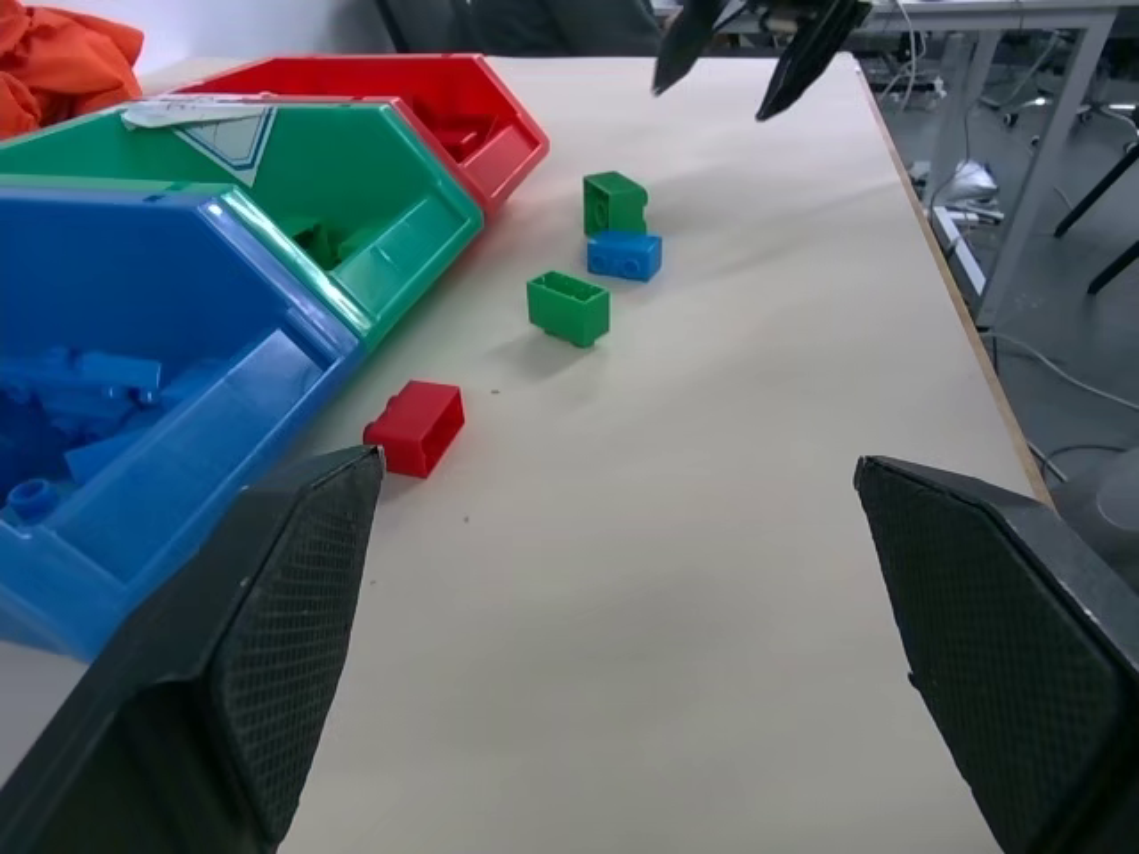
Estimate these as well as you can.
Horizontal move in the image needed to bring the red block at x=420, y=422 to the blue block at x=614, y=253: right.
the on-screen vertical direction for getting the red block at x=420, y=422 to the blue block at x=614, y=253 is up
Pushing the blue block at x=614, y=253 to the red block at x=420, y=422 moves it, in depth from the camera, closer
